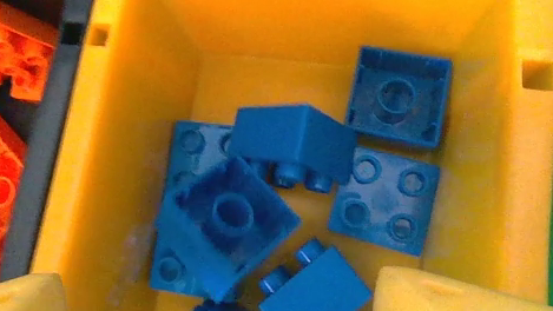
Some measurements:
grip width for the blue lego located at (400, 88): 3 cm
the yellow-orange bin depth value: 17 cm
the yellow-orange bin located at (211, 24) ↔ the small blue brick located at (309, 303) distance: 10 cm
